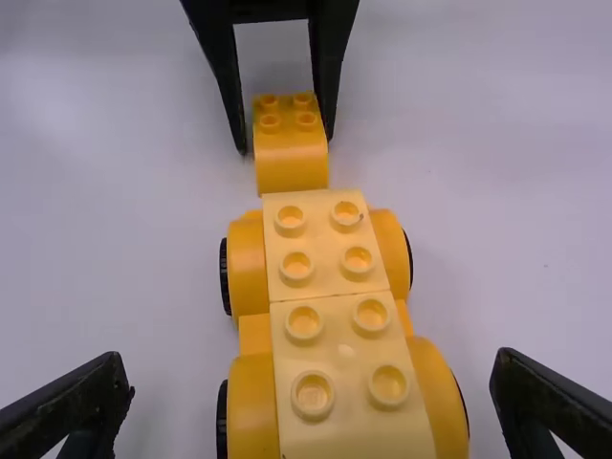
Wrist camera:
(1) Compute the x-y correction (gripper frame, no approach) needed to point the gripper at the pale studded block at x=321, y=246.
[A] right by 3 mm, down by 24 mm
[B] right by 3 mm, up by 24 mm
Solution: B
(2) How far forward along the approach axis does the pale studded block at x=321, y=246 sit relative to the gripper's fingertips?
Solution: 22 mm.
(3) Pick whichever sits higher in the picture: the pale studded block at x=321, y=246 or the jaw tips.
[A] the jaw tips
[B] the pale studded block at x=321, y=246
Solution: B
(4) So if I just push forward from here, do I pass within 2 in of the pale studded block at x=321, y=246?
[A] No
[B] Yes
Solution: B
